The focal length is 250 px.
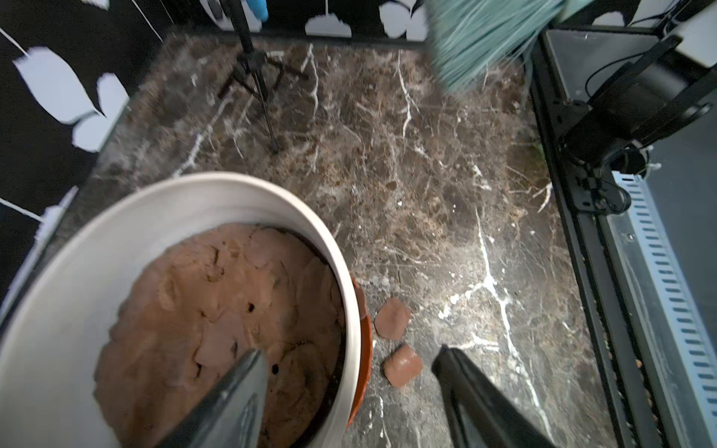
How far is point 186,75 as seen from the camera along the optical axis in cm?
47.1

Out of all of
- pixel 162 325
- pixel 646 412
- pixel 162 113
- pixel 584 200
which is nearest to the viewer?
pixel 162 325

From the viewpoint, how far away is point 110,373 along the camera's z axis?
18.2 cm

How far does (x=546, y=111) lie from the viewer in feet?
1.403

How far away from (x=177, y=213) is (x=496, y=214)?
1.254 ft

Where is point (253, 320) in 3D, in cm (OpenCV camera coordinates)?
(-7.9, 7.7, 20.0)

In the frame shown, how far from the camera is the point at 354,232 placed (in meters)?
0.350

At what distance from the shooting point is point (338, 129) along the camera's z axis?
0.421 meters

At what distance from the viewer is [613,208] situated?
34.6 centimetres

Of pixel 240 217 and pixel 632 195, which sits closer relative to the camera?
pixel 240 217

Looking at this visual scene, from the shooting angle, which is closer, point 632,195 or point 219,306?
point 219,306

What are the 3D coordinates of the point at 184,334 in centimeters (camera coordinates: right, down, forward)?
(-13.1, 8.6, 19.7)

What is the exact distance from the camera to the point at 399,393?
10.92 inches

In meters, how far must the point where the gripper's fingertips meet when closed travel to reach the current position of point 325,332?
0.115

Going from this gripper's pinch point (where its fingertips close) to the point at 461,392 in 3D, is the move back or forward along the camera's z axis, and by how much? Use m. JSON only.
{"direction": "back", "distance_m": 0.022}

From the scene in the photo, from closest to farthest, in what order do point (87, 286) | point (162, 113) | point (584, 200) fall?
point (87, 286) → point (584, 200) → point (162, 113)

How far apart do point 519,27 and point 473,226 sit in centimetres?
27.0

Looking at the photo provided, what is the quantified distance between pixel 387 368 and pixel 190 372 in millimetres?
191

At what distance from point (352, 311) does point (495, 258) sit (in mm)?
270

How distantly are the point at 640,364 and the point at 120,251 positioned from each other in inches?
21.04

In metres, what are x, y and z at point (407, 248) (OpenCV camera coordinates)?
(0.074, 0.039, 0.341)

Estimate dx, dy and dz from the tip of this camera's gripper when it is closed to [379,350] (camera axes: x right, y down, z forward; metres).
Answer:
(0.032, 0.096, 0.199)

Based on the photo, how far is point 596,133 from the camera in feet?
1.130

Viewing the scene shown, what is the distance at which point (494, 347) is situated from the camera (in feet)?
0.967

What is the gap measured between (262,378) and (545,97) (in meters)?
0.570

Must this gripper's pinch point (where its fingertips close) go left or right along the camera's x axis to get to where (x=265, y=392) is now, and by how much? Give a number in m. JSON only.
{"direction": "left", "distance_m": 0.028}

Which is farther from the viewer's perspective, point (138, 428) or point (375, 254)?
point (375, 254)
